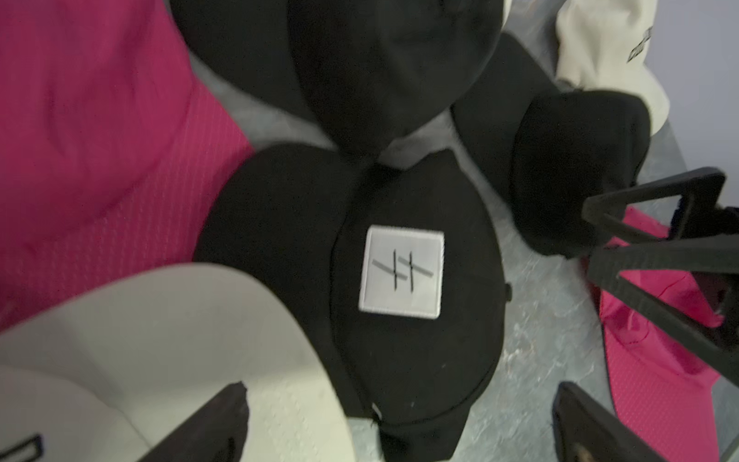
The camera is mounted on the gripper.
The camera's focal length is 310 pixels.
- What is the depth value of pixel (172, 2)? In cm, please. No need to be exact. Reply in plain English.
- Seen from the camera, pixel (172, 2) lies at a depth of 21 centimeters.
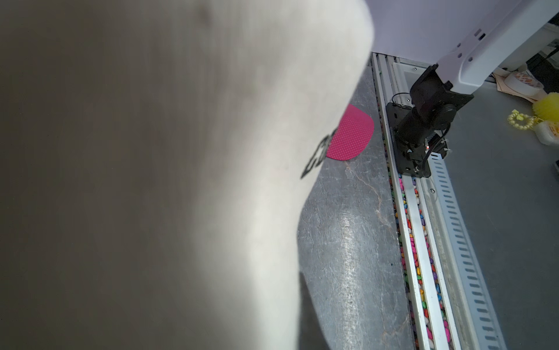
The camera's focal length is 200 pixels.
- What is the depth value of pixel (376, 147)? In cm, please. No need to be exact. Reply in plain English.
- Seen from the camera, pixel (376, 147) lies at a depth of 44 centimeters.
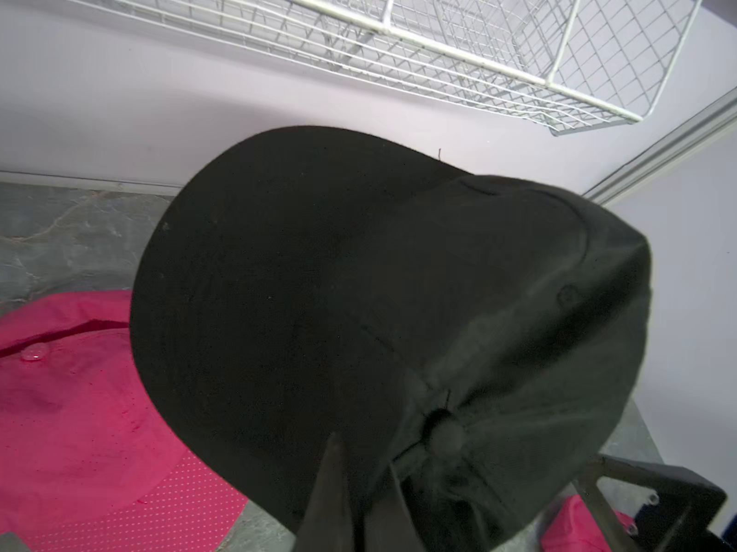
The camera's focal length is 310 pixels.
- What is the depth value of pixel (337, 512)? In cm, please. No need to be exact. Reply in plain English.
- Seen from the camera, pixel (337, 512) lies at a depth of 6 centimeters.
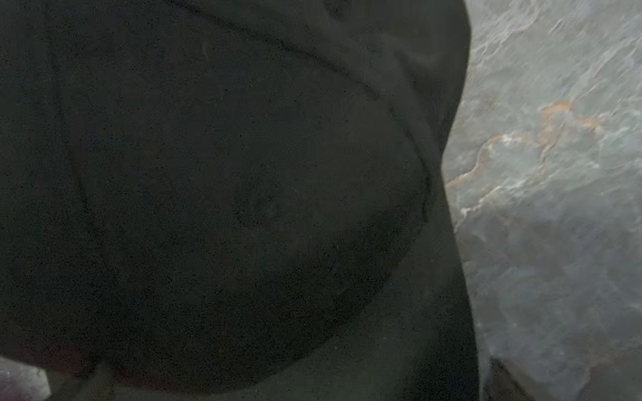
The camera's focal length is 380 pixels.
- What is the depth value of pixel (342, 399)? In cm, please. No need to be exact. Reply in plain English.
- Seen from the camera, pixel (342, 399) lies at a depth of 15 centimeters.
